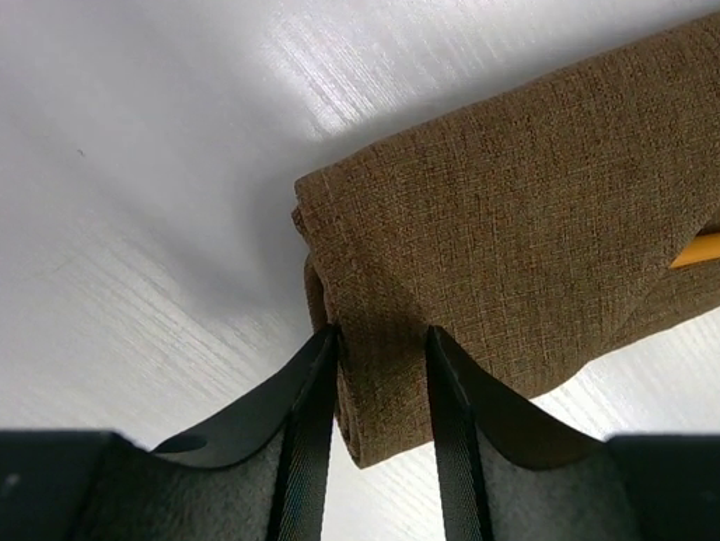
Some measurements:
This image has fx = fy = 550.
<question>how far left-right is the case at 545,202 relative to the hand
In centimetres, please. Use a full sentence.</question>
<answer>The left-right offset of the case at 545,202 with respect to the end effector is 4.4 centimetres to the right.</answer>
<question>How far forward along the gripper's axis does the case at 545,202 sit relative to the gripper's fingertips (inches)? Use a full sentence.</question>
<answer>The axial distance from the jaws to the case at 545,202 is 1.0 inches.</answer>
